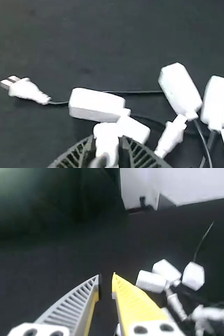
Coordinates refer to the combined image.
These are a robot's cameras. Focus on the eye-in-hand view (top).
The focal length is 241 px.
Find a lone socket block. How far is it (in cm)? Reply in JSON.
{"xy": [95, 105], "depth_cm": 22.2}
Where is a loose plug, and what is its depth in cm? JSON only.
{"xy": [20, 86], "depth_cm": 25.1}
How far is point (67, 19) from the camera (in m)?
0.32
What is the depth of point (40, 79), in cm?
27.1
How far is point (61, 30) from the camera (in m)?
0.31
